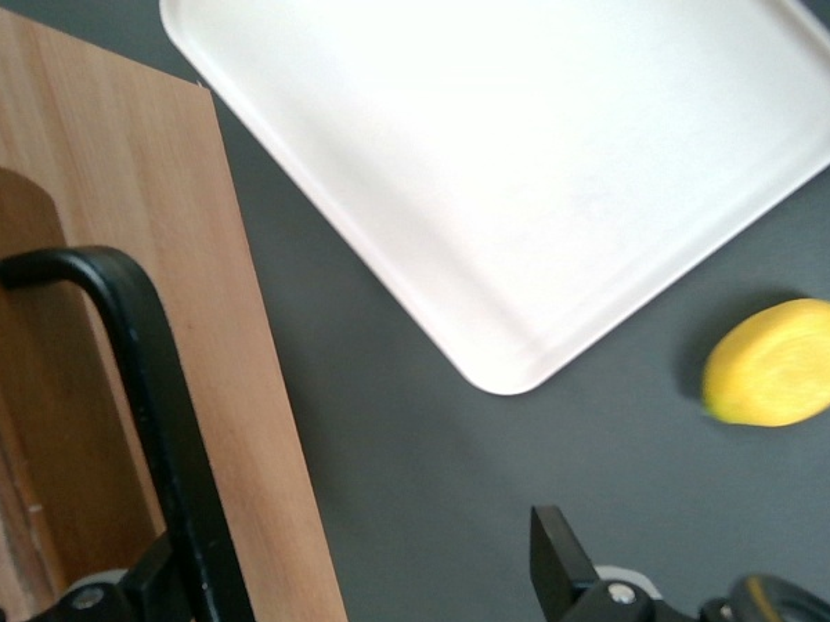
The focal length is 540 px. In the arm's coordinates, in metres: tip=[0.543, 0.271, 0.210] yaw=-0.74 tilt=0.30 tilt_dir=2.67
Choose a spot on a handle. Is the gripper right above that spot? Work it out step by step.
Handle: pixel (162, 401)
Spot straight below the gripper: (484, 342)
Offset right in the picture ≈ -0.025 m
Offset up in the picture ≈ 0.049 m, ignoring height (the point only appears below the landing spot because of the viewpoint)
Picture right, in the arm's axes = (cos(yaw), sin(yaw)) = (cos(-0.74), sin(-0.74)) = (0.738, -0.674)
Picture up, in the arm's axes = (-sin(yaw), cos(yaw)) = (0.674, 0.738)
Move = offset right × picture right + offset up × picture up = -0.025 × (0.738, -0.674) + 0.049 × (0.674, 0.738) = (0.015, 0.053) m
Goal = tip + move = (0.543, 0.271) + (0.015, 0.053) = (0.558, 0.324) m
Distance to move = √(0.015² + 0.053²) = 0.055 m
Lined up (within 0.02 m)? 0.055 ≥ 0.02, so no
